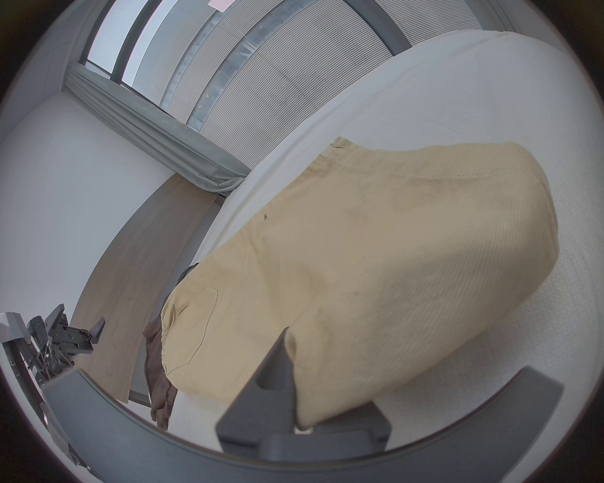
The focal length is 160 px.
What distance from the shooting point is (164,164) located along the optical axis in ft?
3.058

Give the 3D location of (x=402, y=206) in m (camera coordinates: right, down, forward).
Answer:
(0.061, -0.022, 0.088)

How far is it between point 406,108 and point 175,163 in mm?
1356

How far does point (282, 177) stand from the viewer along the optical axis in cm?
34.2

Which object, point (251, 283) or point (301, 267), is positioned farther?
point (251, 283)

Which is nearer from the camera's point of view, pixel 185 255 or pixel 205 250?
pixel 205 250

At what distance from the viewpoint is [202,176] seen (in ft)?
3.333

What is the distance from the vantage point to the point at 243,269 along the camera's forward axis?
17.8 centimetres

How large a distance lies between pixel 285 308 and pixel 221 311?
9.2cm

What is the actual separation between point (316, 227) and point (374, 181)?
0.196 ft

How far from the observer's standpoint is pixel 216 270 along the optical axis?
216 mm

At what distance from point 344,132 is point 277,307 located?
0.911 feet

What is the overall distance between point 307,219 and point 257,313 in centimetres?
9.1

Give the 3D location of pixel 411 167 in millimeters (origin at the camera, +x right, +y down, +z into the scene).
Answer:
(79, -54, 99)

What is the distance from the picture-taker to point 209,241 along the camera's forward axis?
0.641m

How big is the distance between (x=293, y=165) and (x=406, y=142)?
0.851ft

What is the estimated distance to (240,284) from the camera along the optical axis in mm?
164

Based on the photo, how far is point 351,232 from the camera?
10.6 centimetres

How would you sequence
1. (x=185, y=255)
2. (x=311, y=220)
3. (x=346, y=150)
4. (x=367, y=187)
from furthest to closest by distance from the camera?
(x=185, y=255) → (x=346, y=150) → (x=311, y=220) → (x=367, y=187)

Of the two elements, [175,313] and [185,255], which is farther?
[185,255]

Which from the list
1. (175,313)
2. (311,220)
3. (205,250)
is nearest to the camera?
(311,220)

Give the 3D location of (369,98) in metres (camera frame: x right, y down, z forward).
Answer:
(0.145, -0.306, 0.263)

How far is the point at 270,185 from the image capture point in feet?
1.265
